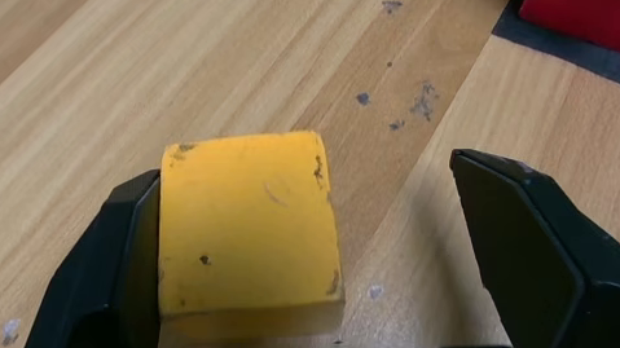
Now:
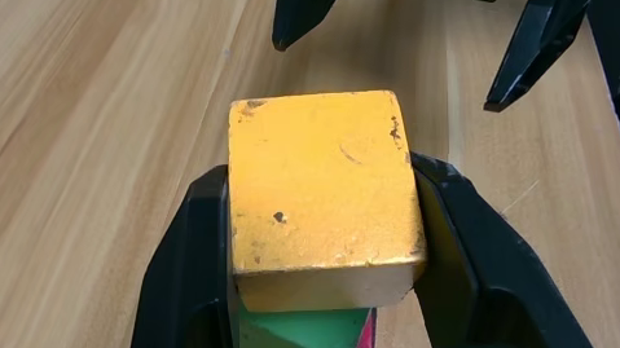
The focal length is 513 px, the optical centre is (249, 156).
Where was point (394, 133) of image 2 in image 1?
moved
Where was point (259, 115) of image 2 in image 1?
moved
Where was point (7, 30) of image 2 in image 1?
out of view
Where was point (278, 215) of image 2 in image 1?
moved
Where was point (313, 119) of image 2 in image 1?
moved
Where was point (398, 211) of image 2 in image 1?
moved
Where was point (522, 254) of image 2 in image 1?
on the gripper
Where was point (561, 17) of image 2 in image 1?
moved
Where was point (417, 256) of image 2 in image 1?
on the gripper
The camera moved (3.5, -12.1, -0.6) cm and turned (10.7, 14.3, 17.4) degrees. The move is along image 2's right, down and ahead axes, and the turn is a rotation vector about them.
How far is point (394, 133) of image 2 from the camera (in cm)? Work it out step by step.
Match in image 1: it moved, so can't triangulate
Estimated depth ≈ 11.0 cm
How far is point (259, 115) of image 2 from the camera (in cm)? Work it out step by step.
Match in image 1: it moved, so can't triangulate
Estimated depth ≈ 11.2 cm
